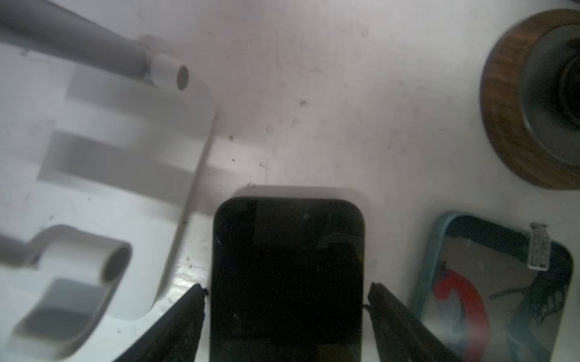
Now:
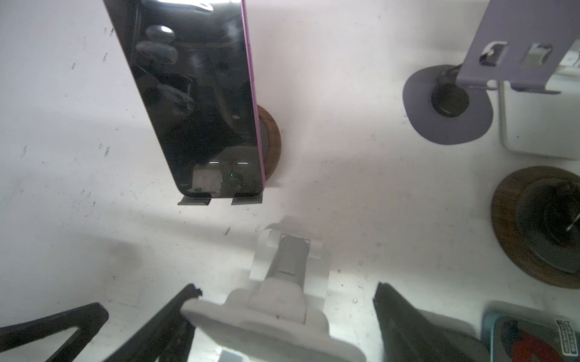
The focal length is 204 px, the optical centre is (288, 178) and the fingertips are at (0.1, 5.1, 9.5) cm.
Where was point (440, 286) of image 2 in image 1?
[385, 175]
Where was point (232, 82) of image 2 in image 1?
out of view
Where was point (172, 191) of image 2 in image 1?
out of view
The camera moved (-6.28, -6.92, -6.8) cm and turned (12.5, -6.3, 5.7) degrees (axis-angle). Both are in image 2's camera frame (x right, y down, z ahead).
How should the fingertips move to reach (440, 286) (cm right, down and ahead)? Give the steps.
In image 1: (385, 175)
Lens distortion: small, but non-square pixels can throw off triangulation
Depth ≈ 17.0 cm
Right of the camera ≈ 12.8 cm
Down from the camera ≈ 8.4 cm
Offset = (right, down, depth) − fingertips = (12.8, 8.4, 17.0) − (0.1, 5.1, 9.5) = (12.7, 3.3, 7.5) cm
Between the fingers? no
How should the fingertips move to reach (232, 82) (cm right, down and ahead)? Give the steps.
In image 1: out of view, so can't triangulate
Depth ≈ 12.1 cm
Right of the camera ≈ -3.3 cm
Down from the camera ≈ -5.4 cm
Offset = (right, down, depth) − fingertips = (-3.3, -5.4, 12.1) − (0.1, 5.1, 9.5) = (-3.4, -10.5, 2.6) cm
Between the fingers? no
